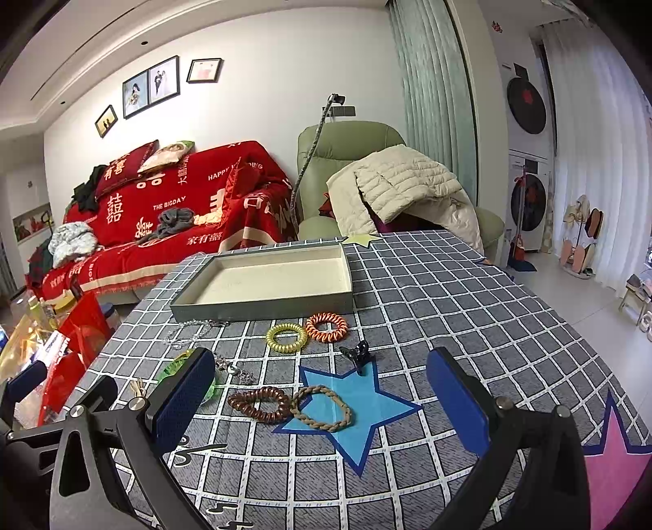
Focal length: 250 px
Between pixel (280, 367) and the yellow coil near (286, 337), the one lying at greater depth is the yellow coil near (286, 337).
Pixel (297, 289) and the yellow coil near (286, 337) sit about 4.8 inches from each other.
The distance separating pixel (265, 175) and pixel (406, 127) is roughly 48.2 inches.
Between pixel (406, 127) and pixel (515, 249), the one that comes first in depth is pixel (515, 249).
